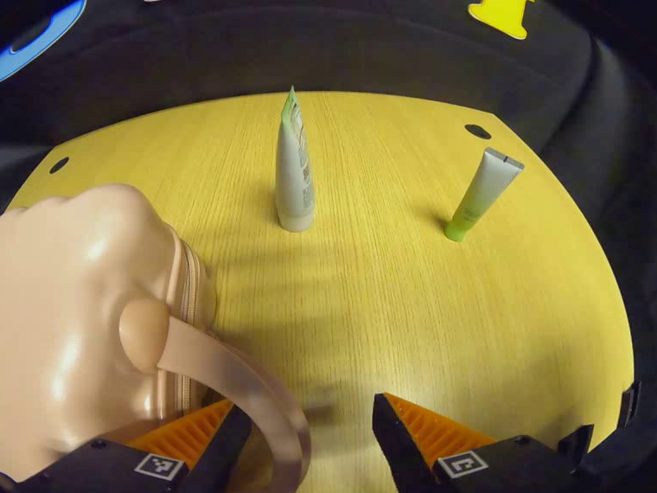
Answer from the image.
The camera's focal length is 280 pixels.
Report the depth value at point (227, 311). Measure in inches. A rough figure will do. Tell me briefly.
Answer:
The camera sees point (227, 311) at a depth of 8 in.
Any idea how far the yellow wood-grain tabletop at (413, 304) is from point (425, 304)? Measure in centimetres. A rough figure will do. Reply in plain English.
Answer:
Straight-line distance, the yellow wood-grain tabletop at (413, 304) to point (425, 304): 1 cm.
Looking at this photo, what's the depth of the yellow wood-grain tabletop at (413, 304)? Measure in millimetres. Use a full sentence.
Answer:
Seen from the camera, the yellow wood-grain tabletop at (413, 304) lies at a depth of 208 mm.
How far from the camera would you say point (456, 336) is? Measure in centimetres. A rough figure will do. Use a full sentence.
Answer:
The estimated depth of point (456, 336) from the camera is 19 cm.
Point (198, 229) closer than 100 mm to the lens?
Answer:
No.
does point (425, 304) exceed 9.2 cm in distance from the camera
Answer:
Yes.
